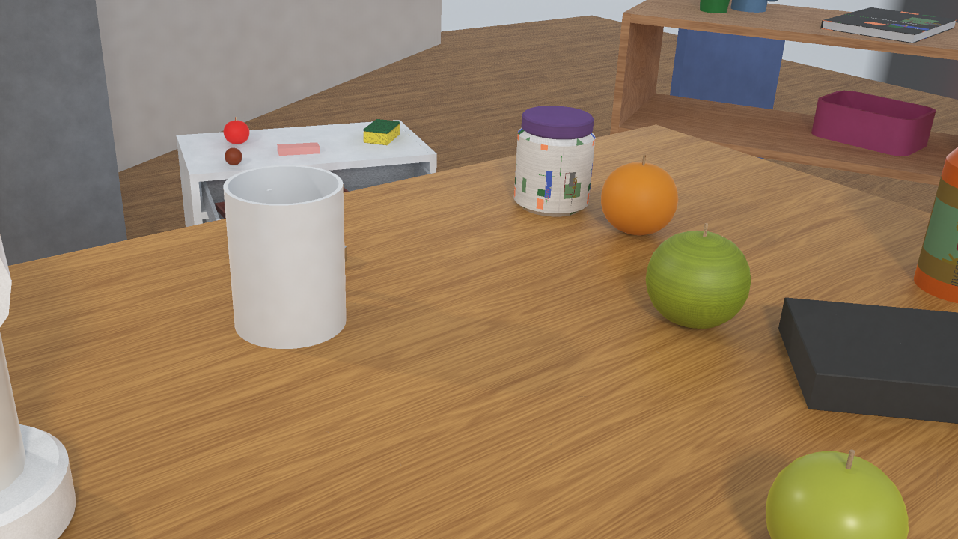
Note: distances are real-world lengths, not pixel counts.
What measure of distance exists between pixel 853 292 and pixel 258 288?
1.621 feet

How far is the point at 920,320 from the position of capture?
0.678 metres

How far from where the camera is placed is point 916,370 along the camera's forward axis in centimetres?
61.2

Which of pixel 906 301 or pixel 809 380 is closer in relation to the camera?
pixel 809 380

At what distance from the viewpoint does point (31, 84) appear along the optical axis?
2.223 metres

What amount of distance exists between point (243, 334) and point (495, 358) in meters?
0.183

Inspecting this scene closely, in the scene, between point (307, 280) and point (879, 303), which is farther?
point (879, 303)

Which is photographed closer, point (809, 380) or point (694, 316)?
point (809, 380)

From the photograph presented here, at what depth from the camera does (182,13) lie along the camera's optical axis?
352.3 centimetres

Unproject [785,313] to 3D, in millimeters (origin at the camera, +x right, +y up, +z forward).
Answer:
(233, -33, 698)

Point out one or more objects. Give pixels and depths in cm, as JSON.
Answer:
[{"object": "jar", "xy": [554, 160], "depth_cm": 88.1}]

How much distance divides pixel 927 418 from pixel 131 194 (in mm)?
3007

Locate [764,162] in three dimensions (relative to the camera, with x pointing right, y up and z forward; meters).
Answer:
(0.341, 0.127, 1.097)

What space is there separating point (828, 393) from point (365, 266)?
38.5 cm

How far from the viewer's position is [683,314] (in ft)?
2.242

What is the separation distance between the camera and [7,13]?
2136 mm

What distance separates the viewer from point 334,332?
0.676 metres

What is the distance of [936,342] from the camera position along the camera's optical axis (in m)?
0.648
